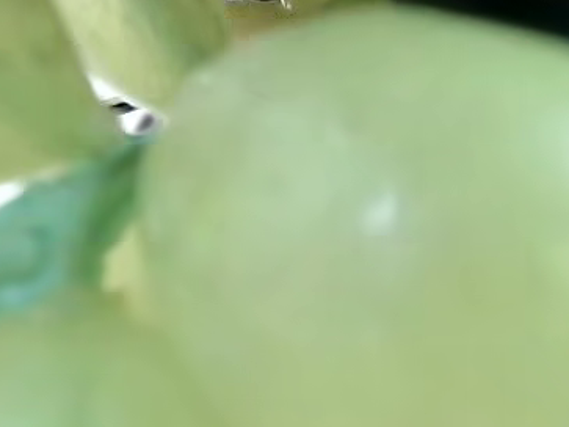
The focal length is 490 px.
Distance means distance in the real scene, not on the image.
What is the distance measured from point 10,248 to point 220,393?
5.1cm

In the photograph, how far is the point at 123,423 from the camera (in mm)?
107

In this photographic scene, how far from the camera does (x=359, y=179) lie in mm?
90

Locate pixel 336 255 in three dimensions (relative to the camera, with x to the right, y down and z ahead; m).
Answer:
(0.010, 0.008, 0.092)

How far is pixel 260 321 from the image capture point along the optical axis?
0.101 meters

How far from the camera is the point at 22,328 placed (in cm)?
10.6

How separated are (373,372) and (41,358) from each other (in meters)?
0.069

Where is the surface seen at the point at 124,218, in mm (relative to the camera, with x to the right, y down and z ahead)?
(-32, 1, 103)

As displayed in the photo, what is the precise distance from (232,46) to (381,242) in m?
0.047

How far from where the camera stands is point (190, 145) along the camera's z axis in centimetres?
10.0

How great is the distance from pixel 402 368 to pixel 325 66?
2.27 inches

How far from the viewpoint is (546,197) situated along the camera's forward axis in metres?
0.079

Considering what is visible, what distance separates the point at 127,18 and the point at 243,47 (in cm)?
2.1

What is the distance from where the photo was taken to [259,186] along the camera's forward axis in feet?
0.317

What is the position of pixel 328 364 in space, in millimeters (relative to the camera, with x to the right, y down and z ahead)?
(9, 30, 95)

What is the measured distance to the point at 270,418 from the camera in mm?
105

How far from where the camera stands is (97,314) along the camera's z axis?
10.7 cm

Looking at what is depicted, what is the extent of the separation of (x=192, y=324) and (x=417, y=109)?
0.064m
